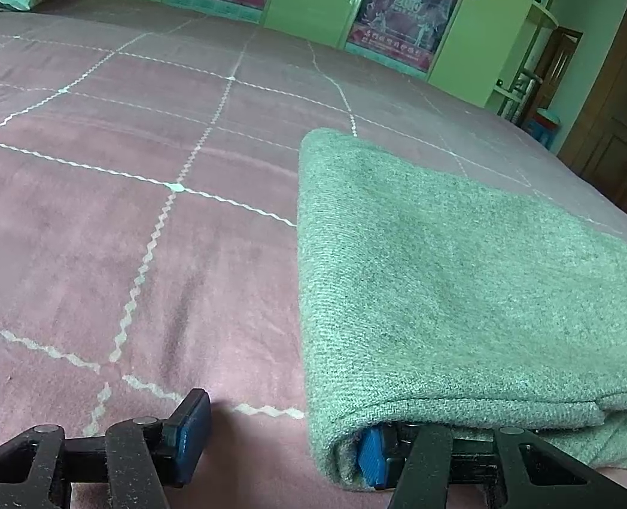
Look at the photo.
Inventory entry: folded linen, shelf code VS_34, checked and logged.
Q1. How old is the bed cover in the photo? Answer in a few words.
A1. Can't tell from the photo.

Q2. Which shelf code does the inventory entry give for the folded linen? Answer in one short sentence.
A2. The shelf code is VS_34.

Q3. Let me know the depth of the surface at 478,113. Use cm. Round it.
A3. 119 centimetres

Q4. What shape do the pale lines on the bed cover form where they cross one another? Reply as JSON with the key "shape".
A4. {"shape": "grid of squares"}

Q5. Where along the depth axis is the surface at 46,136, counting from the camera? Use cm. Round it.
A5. 27 centimetres

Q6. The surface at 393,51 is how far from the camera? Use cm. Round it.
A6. 182 centimetres

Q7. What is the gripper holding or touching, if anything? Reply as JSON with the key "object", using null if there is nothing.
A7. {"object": "folded green cloth"}

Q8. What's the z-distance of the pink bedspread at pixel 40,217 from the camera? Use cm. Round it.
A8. 20 centimetres

